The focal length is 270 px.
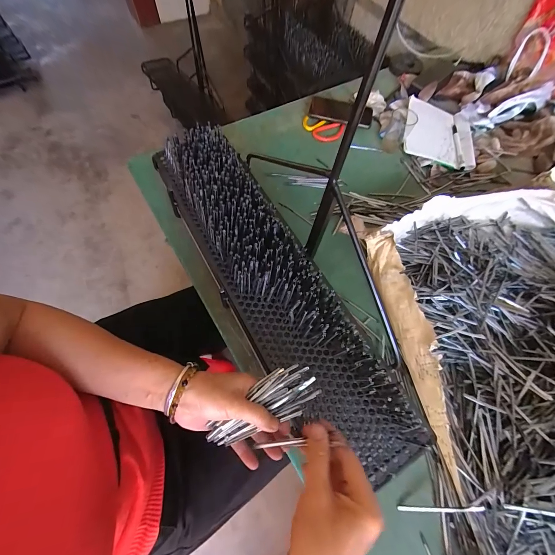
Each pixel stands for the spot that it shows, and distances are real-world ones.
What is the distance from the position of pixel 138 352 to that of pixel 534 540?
0.528 m

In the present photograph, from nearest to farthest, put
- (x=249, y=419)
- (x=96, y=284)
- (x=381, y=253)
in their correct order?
(x=249, y=419) → (x=381, y=253) → (x=96, y=284)

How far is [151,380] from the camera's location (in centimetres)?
28.7

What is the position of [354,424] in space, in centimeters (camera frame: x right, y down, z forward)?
(9.5, 18.1, 33.0)

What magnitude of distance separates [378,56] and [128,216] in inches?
54.01

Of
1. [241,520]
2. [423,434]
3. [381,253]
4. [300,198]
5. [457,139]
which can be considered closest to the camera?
[423,434]

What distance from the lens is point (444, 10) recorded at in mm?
854

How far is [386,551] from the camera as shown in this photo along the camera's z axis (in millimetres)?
359

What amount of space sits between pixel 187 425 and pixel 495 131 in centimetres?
98.0

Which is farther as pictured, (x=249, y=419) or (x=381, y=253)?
(x=381, y=253)

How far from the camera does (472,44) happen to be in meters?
0.830

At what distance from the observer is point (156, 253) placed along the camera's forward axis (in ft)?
3.932

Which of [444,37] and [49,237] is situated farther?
[49,237]

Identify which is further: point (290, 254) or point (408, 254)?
point (408, 254)

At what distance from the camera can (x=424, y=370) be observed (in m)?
0.411

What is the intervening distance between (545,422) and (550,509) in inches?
3.99

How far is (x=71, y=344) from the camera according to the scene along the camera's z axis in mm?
293

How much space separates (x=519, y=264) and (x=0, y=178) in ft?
7.158

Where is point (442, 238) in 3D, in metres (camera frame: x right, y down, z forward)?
(0.326, -0.077, 0.531)

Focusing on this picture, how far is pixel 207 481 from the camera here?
0.378 meters

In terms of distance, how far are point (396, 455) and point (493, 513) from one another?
0.171 meters

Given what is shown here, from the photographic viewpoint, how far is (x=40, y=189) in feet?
4.461

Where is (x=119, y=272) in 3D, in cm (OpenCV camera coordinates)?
(-68.5, -2.1, 116.1)
